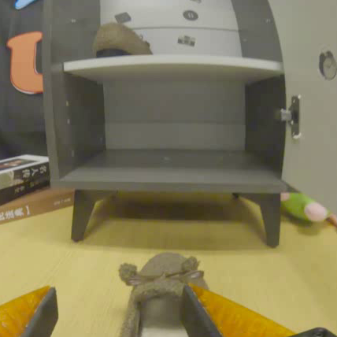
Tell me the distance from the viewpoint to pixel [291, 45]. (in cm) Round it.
Close to 29 cm.

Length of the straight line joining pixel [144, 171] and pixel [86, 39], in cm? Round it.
About 34 cm, straight-line.

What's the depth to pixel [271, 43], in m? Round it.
0.37 m from the camera.

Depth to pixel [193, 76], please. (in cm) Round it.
I'd say 46 cm.

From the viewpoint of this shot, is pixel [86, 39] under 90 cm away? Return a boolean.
True

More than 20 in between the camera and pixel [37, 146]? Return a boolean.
True

